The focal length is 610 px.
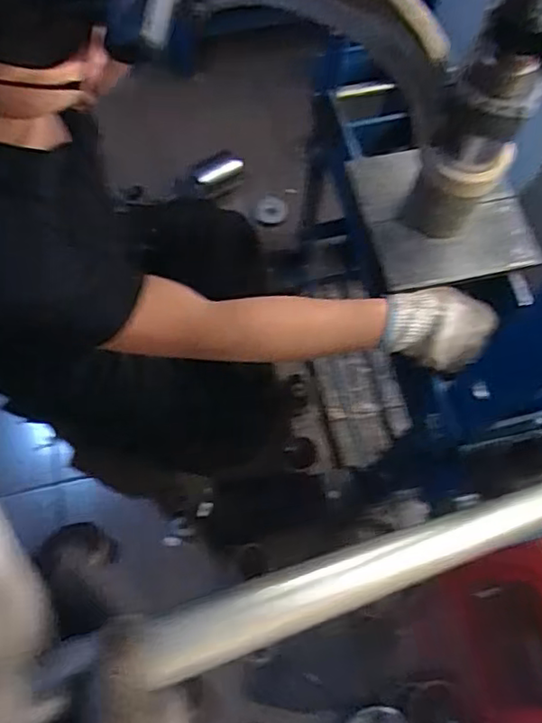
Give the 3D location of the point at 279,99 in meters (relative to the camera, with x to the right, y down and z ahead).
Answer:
(0.017, -0.536, 1.246)

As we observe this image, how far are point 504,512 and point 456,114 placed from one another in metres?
0.422

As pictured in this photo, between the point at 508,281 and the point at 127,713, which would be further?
the point at 508,281

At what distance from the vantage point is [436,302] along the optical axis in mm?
685

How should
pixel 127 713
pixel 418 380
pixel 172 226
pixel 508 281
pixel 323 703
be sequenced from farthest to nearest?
1. pixel 418 380
2. pixel 172 226
3. pixel 323 703
4. pixel 508 281
5. pixel 127 713

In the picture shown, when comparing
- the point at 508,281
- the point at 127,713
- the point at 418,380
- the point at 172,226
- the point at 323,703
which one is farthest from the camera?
the point at 418,380

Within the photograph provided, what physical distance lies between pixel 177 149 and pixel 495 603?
1117 millimetres

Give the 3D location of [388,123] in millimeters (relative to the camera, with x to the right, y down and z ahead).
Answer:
(170, -346, 883)

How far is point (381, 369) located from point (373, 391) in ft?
0.169

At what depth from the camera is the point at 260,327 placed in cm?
66.8

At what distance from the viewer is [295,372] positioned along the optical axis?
1.201 m

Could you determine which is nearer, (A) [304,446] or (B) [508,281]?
(B) [508,281]

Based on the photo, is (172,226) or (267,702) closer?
(267,702)

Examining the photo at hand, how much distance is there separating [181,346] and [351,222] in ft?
2.298

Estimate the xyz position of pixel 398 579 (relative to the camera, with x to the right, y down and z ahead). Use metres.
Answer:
(0.077, 0.131, 0.368)

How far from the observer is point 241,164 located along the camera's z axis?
135.4 cm

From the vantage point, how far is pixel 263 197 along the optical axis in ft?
4.570

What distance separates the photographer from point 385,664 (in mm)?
1064

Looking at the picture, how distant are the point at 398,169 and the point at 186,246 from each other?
51.1 centimetres

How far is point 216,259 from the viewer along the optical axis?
1192 mm

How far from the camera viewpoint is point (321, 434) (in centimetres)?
121.8

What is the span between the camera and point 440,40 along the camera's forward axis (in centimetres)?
58.9

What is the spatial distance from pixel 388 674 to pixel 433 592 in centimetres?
18.3
